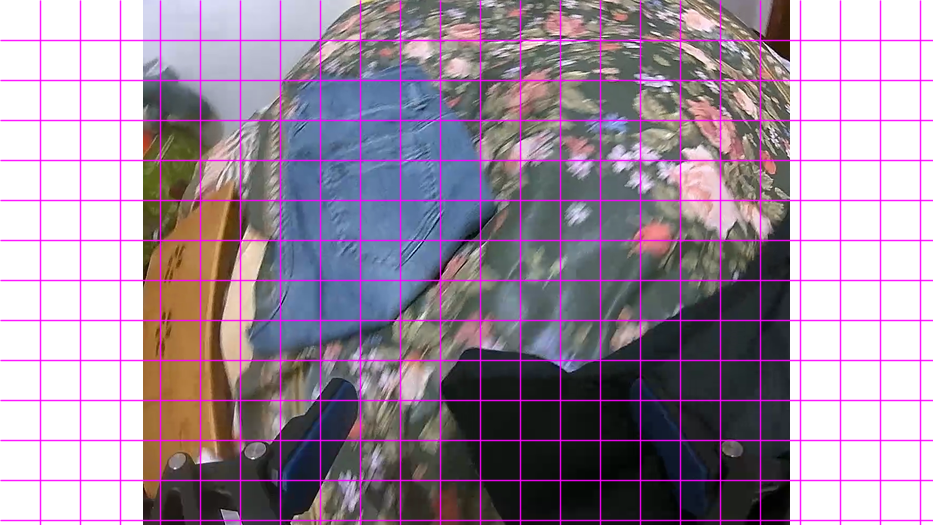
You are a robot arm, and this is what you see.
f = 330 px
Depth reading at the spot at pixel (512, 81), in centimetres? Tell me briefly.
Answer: About 25.2 cm.
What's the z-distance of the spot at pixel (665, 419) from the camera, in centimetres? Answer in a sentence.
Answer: Its depth is about 6.8 cm.
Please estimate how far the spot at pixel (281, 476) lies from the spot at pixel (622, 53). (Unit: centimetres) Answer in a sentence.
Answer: I get 30.6 cm.
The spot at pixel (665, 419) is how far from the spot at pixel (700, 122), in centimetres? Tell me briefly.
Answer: About 19.4 cm apart.
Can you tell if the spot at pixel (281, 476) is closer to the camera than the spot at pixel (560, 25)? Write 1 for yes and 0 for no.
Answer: 1
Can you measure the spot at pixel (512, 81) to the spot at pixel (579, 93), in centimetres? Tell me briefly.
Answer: About 9.7 cm apart.
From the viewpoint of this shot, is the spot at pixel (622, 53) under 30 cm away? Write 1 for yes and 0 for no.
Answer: 1
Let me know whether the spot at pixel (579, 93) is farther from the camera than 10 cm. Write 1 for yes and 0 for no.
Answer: 1
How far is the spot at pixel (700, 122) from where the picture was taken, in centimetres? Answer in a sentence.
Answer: It's about 16.1 cm away.
